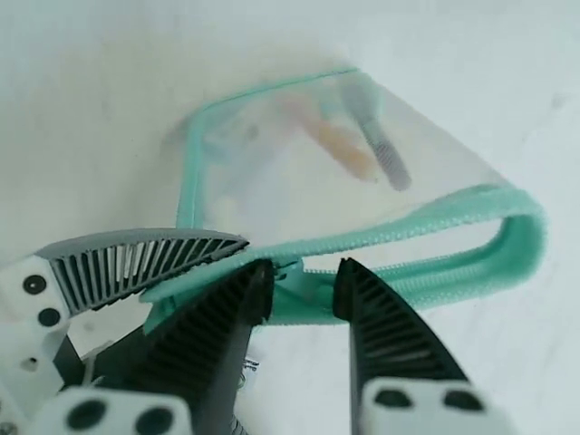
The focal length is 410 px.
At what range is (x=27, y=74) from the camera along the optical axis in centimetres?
24.0

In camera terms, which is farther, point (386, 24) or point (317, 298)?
point (386, 24)

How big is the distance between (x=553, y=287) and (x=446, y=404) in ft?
0.774

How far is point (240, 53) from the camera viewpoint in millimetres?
239

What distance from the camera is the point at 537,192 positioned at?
0.255m

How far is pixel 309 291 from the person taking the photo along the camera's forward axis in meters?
0.143

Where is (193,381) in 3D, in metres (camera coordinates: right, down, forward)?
(-0.022, 0.034, 0.085)

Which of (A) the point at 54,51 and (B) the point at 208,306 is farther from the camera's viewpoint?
(A) the point at 54,51

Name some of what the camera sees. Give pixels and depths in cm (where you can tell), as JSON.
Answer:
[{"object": "orange pen", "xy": [337, 144], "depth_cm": 22.7}, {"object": "grey pen", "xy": [385, 156]}, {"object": "pouch", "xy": [272, 173], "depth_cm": 22.3}]

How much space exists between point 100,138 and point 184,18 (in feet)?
0.282

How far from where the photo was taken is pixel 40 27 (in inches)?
9.32

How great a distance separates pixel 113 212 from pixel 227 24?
132mm

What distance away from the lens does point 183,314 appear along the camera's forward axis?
105 mm

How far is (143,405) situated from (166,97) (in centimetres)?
20.5

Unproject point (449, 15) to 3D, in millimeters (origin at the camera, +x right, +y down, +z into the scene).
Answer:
(87, -117, 238)

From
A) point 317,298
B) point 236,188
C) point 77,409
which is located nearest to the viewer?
point 77,409

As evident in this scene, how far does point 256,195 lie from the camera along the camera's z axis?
0.722 ft

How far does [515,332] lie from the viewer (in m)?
0.271
